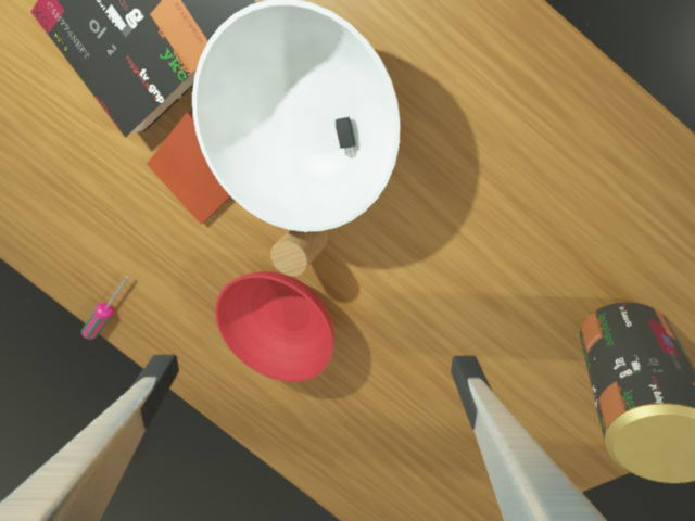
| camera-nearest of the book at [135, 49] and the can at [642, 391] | The can. |
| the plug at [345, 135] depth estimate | 350 millimetres. |
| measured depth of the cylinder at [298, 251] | 370 millimetres. |
